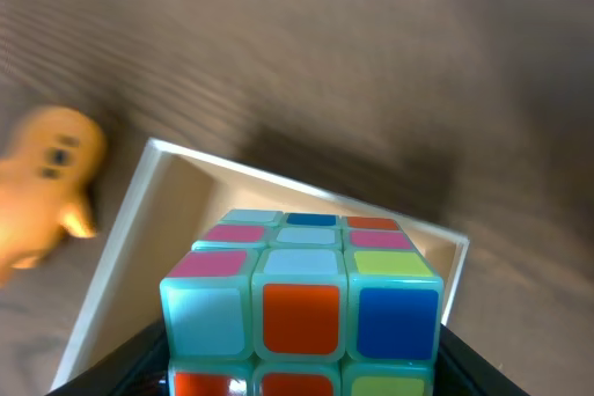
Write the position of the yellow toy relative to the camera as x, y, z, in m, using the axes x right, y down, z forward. (-0.203, -0.002, 0.279)
